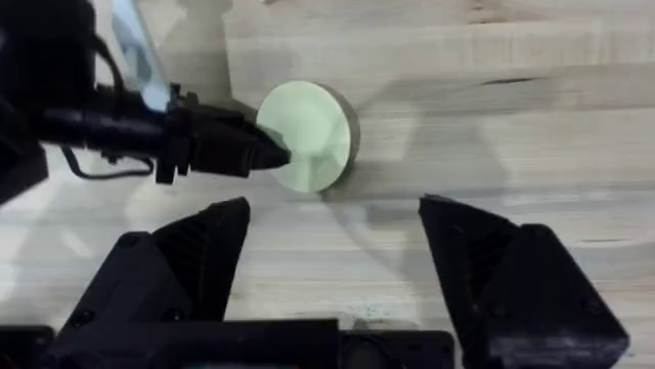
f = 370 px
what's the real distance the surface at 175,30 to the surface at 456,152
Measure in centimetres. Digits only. 33.0
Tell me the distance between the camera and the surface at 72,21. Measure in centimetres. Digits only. 25.4
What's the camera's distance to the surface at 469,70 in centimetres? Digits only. 38.5
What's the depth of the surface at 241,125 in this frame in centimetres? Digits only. 38.5
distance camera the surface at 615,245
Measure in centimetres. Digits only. 39.7
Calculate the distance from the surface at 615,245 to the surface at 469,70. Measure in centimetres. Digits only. 24.3
